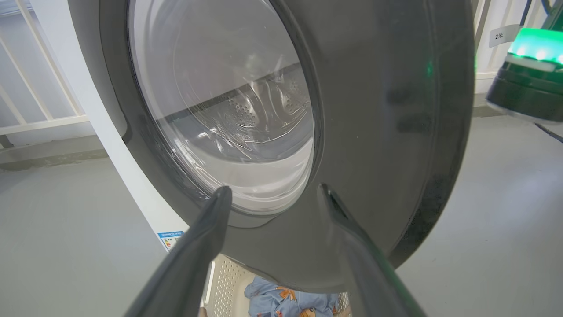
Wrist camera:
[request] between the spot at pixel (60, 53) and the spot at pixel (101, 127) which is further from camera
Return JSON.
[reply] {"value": "spot at pixel (101, 127)"}
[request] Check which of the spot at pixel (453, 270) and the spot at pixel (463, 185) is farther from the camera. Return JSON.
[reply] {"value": "spot at pixel (463, 185)"}
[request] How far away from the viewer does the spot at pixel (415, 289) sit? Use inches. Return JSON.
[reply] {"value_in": 19.5}
